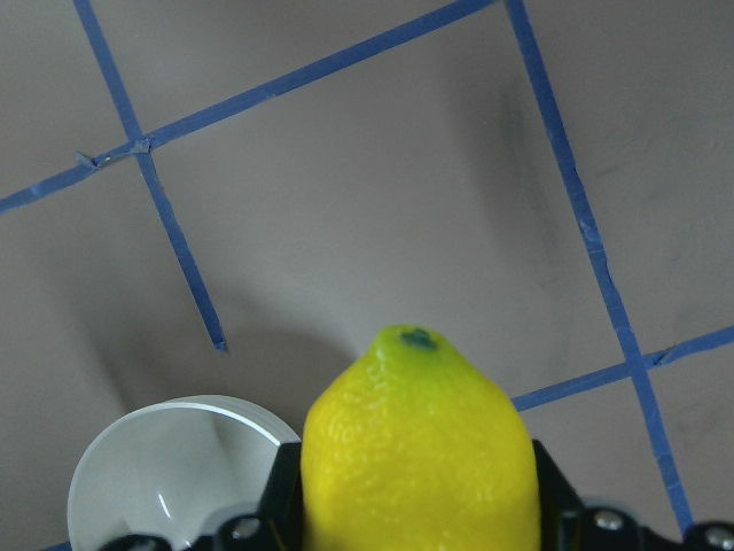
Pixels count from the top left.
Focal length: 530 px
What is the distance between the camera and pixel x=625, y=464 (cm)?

around 34.0 centimeters

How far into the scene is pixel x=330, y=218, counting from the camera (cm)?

around 33.1 centimeters

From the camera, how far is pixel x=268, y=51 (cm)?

around 31.7 centimeters

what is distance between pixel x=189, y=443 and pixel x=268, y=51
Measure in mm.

around 261 millimeters

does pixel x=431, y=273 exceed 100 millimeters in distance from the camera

yes

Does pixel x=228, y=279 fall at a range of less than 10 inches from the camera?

no

